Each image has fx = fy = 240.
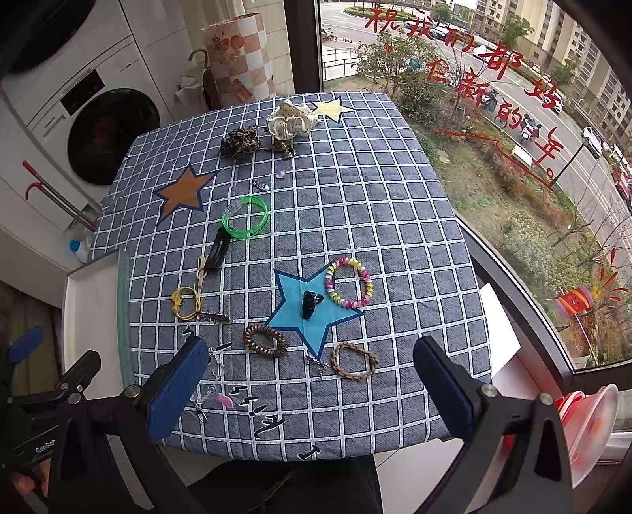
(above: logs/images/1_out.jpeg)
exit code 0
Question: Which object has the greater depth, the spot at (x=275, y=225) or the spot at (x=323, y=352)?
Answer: spot at (x=275, y=225)

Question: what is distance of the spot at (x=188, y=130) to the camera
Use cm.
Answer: 53

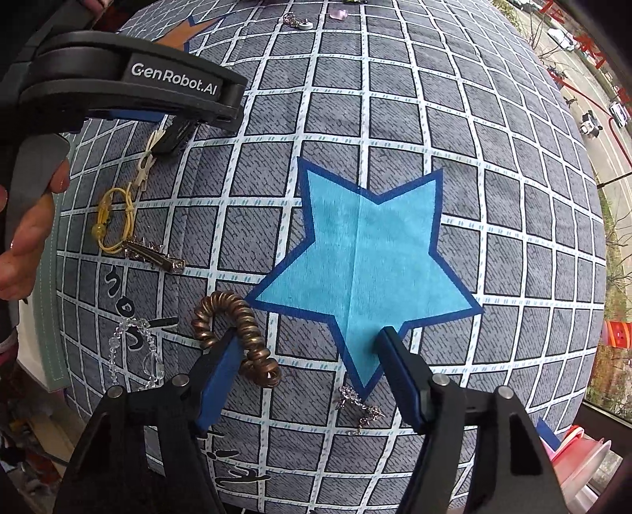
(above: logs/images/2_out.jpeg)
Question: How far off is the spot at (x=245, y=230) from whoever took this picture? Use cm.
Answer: 13

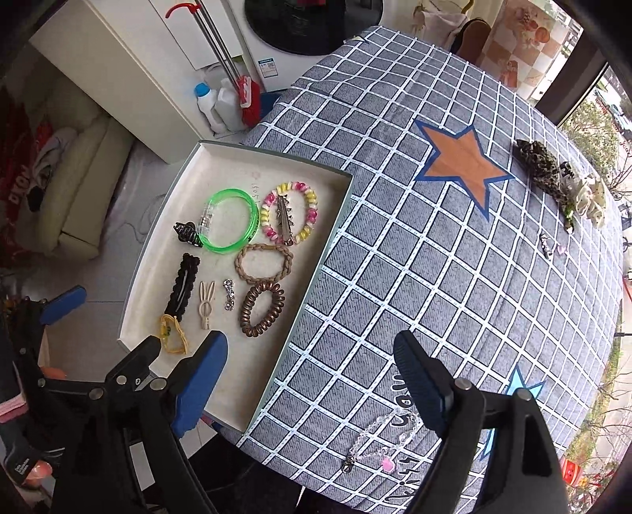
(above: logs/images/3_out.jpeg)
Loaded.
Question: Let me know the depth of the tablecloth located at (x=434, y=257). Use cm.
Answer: 24

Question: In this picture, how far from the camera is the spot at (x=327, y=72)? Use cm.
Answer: 31

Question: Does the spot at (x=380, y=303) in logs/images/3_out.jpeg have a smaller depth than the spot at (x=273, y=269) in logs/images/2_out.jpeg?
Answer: no

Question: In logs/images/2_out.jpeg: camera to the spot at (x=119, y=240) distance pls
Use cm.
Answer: 14

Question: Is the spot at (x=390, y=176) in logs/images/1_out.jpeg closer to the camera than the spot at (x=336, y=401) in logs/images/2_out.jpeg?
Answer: no

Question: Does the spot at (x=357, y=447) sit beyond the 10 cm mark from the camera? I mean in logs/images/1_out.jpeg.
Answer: yes

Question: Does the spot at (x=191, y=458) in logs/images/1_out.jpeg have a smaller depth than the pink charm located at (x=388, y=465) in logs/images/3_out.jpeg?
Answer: no

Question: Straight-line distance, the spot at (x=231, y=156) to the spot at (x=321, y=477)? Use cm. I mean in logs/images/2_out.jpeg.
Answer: 21

